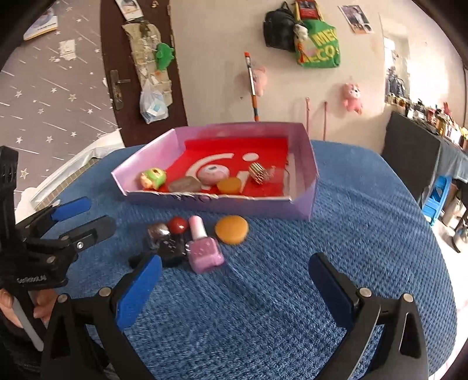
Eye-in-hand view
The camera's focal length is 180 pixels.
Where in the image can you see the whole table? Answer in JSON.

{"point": [365, 233]}

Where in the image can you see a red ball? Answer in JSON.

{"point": [177, 224]}

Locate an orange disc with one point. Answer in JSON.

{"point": [231, 229]}

